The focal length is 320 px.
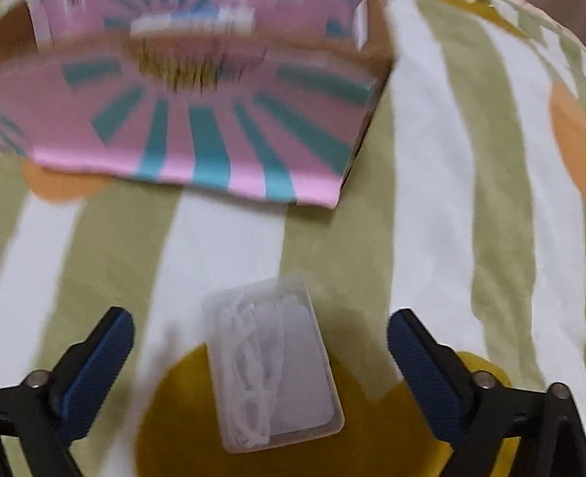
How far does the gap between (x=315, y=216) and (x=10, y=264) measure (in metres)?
0.211

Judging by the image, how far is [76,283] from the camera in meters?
0.156

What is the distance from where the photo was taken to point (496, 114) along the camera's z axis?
226 mm

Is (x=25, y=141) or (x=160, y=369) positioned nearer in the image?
(x=160, y=369)

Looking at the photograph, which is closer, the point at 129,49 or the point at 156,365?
the point at 129,49

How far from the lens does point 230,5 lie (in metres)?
0.215

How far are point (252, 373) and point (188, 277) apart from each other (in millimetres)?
65

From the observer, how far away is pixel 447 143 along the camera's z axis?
8.63 inches

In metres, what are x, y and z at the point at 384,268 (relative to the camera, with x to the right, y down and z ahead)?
(0.055, 0.018, 0.184)

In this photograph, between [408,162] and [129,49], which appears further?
[408,162]

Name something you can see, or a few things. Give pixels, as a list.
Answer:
- white cable (274, 364)

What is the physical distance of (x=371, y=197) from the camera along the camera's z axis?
7.93 inches

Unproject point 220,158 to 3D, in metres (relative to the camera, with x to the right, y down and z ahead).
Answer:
(-0.039, -0.044, 0.165)

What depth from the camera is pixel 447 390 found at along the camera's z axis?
2.81 inches

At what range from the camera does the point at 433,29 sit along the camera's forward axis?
27.4 cm

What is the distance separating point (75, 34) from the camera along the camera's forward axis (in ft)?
0.745

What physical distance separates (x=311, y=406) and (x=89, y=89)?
0.604ft

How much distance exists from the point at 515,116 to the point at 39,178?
1.342ft
